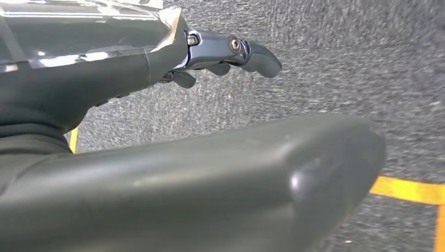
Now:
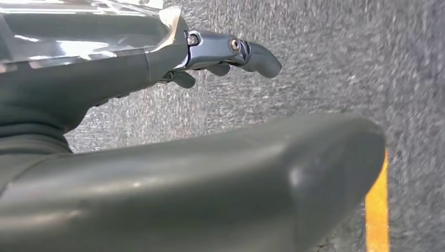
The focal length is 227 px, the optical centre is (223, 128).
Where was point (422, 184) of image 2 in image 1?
[421, 229]
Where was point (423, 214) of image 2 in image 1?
out of view
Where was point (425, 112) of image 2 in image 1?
[434, 157]
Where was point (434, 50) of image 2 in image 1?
out of view
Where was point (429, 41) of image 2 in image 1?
out of view
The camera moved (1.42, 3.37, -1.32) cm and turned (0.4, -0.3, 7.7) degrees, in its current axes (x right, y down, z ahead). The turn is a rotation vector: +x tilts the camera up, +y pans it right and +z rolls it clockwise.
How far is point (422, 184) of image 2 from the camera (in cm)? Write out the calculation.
Match in image 1: (421, 229)
Lens distortion: small
Corrected for the turn = (421, 229) rotated by (-0.4, 0.3, -7.7) degrees = (436, 204)
Parallax in y = 204 - 184 = 20 px
Pixels from centre = 204 - 128 = 76 px
Depth = (focal length * move down - pixels from centre * move ahead) / parallax = (227 * 3.37 - 76 * (-1.32)) / 20 = (764.99 - (-100.32)) / 20 = 865.31 / 20 = 43.3 cm
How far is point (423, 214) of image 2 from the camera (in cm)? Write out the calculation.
Match in image 1: out of view, so can't triangulate
Depth by eye: about 42.6 cm
